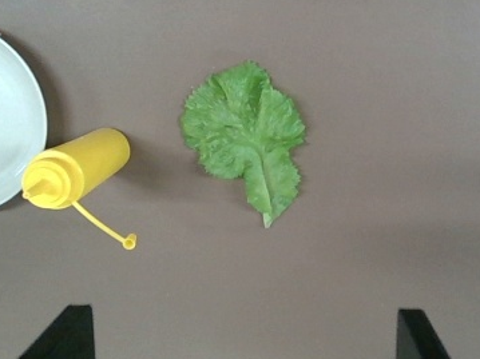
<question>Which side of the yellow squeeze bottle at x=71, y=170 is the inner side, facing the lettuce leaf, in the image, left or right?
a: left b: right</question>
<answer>b</answer>
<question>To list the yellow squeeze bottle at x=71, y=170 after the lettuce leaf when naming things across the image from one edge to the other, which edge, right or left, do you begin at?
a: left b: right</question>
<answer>b</answer>
